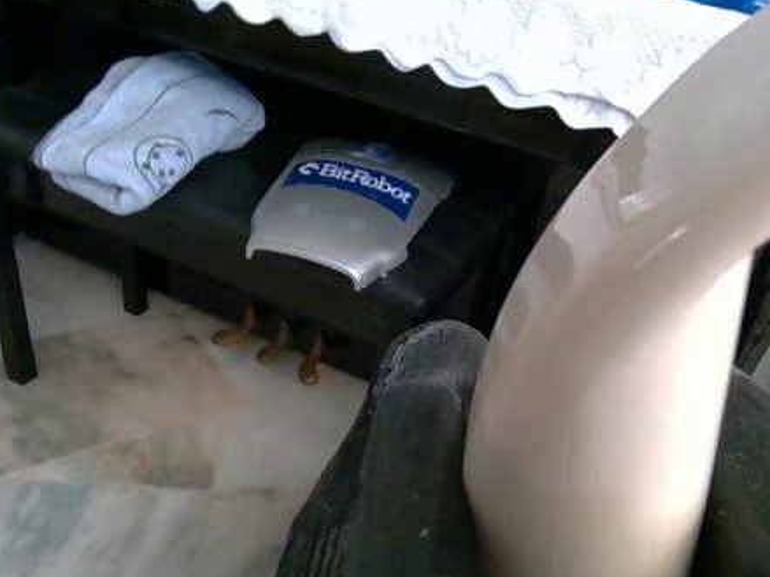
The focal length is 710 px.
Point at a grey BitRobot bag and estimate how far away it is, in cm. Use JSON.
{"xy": [355, 204], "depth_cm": 75.1}
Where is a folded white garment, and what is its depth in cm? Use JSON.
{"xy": [153, 125], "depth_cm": 78.5}
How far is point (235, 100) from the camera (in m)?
0.84
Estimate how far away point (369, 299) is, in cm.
71.1
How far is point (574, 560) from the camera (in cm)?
6.0
